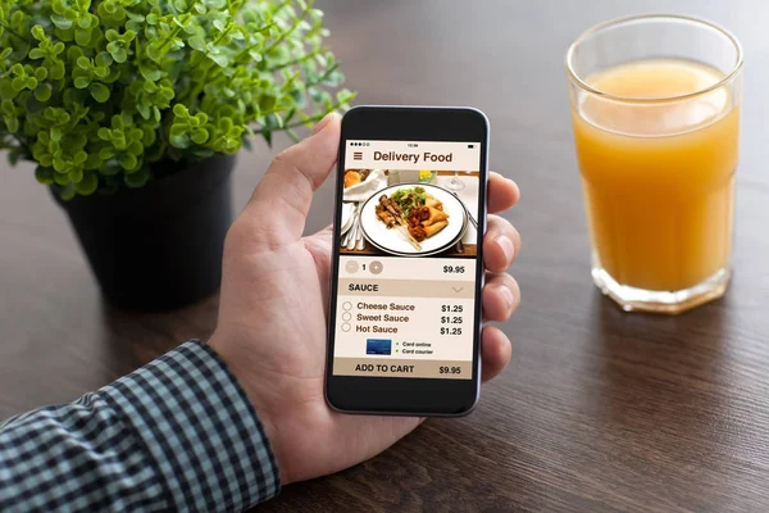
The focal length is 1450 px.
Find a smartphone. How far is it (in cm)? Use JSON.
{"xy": [408, 260], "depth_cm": 65.5}
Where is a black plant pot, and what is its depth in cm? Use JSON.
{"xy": [158, 236], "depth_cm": 71.2}
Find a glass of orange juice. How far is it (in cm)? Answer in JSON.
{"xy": [656, 157], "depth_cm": 66.3}
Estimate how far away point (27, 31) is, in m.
0.656
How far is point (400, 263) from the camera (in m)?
0.655
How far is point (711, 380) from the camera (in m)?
0.663
